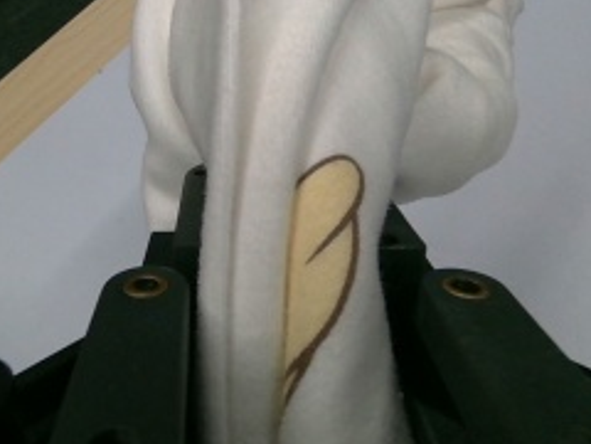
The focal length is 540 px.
Depth of the cloth near column 294, row 149 from the viewer? Tell me briefly.
8 centimetres from the camera.

Give the 3D distance separating the spot at pixel column 570, row 437 and the cloth near column 294, row 149. Tell me briefly.
roughly 5 centimetres

Quick check: how far is the spot at pixel column 33, row 383 from the spot at pixel column 328, row 309? Tell me briefly.
Straight line: 4 centimetres.

So is the spot at pixel column 240, row 33 further from the camera than 15 centimetres, would you say?
no

What's farther from the viewpoint: the spot at pixel column 355, row 277 or the spot at pixel column 570, row 437? Answer in a sentence.
The spot at pixel column 355, row 277 is the more distant one.

Has the spot at pixel column 328, row 309 got more than 15 centimetres of space between it and the camera?
no

I'm trying to tell which is farther from the camera, the spot at pixel column 33, row 292 or the spot at pixel column 33, row 383. Answer in a sentence.
I'd go with the spot at pixel column 33, row 292.

